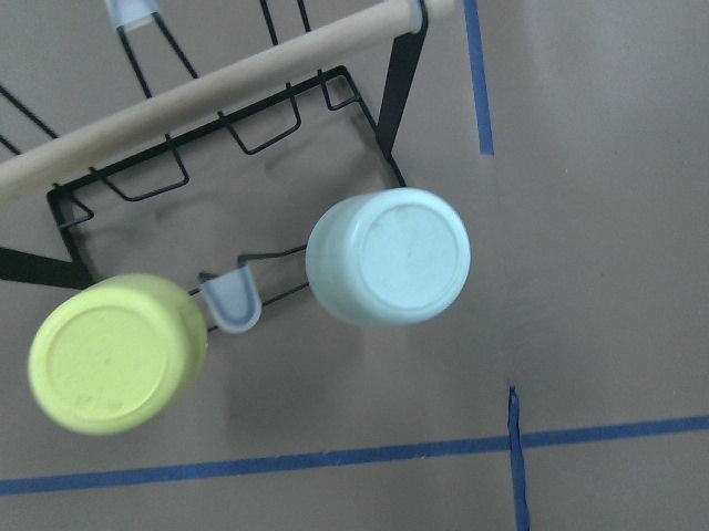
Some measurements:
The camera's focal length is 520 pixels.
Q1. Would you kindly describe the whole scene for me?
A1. A black wire rack with a pale wooden bar stands on a gray surface marked with strips of blue tape. A yellow cup-like item and a light blue one are upside down at the rack's ends, with their bases facing the camera. Small translucent pale caps cover some of the wire ends.

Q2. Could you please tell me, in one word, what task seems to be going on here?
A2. Organizing

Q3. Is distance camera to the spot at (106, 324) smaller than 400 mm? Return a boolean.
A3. true

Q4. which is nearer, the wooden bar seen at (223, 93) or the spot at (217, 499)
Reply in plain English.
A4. the wooden bar seen at (223, 93)

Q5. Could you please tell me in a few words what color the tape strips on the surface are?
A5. They are blue.

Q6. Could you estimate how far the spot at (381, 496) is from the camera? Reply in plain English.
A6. Its depth is about 357 mm.

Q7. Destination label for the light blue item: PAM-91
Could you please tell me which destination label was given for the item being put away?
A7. The destination label is PAM-91.

